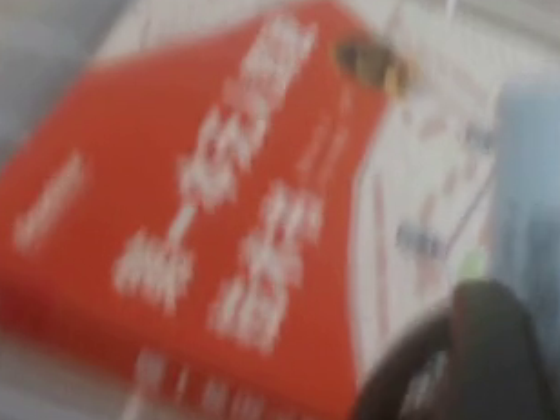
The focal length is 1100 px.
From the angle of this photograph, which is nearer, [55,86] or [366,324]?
[366,324]

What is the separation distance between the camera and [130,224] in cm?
24.6

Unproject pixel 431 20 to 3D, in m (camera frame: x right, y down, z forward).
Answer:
(0.049, -0.061, 0.349)

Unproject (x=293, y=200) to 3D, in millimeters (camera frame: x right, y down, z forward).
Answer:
(3, -2, 267)

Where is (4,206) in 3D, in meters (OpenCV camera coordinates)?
(-0.060, -0.001, 0.240)

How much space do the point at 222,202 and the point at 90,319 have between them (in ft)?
0.16

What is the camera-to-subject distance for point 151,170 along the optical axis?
0.26 m

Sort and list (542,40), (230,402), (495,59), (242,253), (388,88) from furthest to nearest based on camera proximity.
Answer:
(542,40) → (495,59) → (388,88) → (242,253) → (230,402)

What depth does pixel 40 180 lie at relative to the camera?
0.813 feet

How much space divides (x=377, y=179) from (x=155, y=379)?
8.5 centimetres

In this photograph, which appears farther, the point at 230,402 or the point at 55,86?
the point at 55,86

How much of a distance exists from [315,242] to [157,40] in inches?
3.06

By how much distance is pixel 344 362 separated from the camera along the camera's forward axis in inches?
9.33

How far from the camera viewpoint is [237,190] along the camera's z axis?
0.864 feet

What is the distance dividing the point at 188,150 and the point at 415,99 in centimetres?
7.9

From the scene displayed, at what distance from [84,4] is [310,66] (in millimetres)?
71

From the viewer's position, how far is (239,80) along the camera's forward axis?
0.965ft

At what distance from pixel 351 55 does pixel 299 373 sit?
4.72 inches

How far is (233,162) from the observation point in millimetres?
270

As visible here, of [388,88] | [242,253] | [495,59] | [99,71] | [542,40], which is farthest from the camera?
[542,40]

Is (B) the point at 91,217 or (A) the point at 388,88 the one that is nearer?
(B) the point at 91,217

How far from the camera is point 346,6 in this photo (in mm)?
339

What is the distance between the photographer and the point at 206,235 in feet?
0.82
